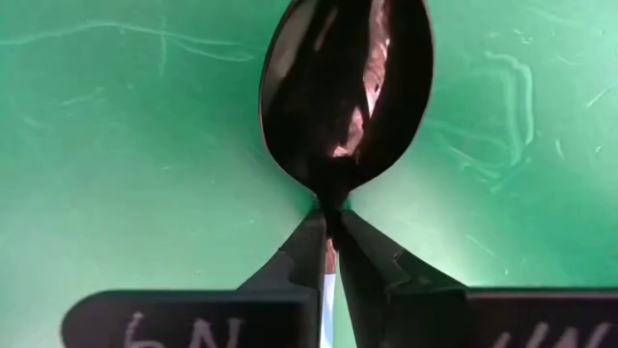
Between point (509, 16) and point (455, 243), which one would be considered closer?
point (509, 16)

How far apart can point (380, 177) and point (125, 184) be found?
8.0cm

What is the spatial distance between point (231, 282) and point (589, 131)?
0.416 ft

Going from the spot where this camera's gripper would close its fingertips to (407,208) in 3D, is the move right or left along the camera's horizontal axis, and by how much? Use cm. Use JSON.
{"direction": "right", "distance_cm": 2.2}

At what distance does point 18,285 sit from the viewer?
11.7 cm

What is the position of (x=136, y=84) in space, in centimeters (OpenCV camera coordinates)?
(-4.6, -2.3, 8.5)

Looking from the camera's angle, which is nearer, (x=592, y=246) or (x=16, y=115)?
(x=16, y=115)

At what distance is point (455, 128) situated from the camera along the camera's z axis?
91mm

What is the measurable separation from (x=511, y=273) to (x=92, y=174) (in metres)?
0.15

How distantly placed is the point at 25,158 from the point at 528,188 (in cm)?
15.7

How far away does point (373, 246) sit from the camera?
3.05 inches

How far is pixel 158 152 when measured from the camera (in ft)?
0.31

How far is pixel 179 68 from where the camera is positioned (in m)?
0.08

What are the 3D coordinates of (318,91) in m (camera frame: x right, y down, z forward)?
(0.003, -0.021, 0.082)

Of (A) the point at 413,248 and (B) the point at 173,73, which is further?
(A) the point at 413,248

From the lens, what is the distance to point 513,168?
0.10 m

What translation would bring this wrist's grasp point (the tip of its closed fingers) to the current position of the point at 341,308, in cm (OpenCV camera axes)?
(0.2, 3.3, 0.8)

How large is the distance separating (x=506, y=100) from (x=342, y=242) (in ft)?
0.20

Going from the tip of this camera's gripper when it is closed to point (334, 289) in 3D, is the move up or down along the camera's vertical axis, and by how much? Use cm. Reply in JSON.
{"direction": "down", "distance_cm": 2.4}

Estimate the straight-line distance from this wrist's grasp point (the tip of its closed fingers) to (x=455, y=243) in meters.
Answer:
0.04

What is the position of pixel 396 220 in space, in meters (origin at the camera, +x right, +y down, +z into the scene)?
(0.030, 0.017, 0.106)

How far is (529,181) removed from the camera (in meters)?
0.10

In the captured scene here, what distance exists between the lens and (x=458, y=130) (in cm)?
9.2

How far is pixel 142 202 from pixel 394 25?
0.09 m

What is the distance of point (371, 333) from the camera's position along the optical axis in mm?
71
